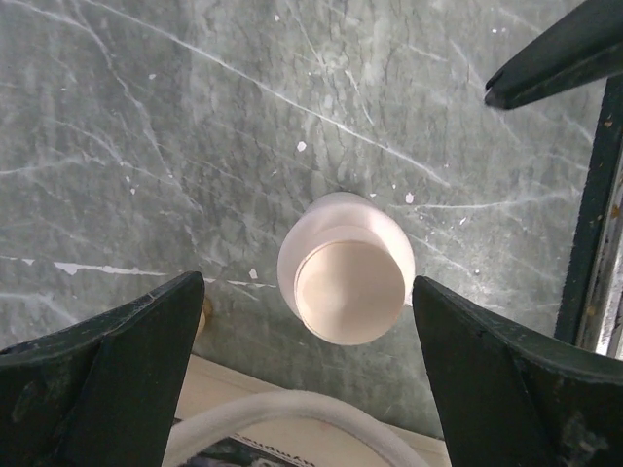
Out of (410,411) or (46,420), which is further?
(410,411)

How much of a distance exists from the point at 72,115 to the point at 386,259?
29.4cm

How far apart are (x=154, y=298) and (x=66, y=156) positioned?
27.0 cm

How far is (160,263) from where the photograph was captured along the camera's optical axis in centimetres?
32.5

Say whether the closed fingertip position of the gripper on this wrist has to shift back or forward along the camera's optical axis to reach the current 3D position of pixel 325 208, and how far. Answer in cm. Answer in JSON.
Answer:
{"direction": "forward", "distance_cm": 4.6}

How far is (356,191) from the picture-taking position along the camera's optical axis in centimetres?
30.5

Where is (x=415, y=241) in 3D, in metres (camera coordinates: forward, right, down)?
(0.309, 0.085, 0.005)

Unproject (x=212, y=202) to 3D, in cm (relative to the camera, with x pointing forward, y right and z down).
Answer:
(31.4, -8.1, -2.7)

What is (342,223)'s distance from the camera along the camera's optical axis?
183 millimetres

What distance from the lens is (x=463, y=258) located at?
0.308 meters

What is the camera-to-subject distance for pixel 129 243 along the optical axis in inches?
12.74

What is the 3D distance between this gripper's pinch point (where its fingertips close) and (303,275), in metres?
0.012

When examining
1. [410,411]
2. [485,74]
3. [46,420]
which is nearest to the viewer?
[46,420]

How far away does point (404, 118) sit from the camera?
0.294 m

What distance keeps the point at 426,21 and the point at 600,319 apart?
277mm

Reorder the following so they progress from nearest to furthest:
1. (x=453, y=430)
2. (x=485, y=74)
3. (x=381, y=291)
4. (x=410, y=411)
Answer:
(x=453, y=430) < (x=381, y=291) < (x=485, y=74) < (x=410, y=411)

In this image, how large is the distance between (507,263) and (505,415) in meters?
0.258

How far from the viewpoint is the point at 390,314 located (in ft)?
0.522

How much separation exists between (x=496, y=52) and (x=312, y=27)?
0.457 ft

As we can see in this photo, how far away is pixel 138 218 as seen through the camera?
320 mm

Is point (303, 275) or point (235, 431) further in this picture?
point (235, 431)

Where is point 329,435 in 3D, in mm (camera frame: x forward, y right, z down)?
(331, 16, 174)

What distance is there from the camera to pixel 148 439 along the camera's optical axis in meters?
0.102

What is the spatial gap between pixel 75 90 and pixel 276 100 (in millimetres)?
165

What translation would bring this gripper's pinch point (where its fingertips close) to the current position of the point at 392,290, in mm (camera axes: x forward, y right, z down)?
(8, 33, 4)

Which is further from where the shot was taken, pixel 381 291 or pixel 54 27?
pixel 54 27

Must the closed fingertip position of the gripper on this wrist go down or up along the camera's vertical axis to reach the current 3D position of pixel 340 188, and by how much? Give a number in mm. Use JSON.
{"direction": "up", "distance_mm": 57}
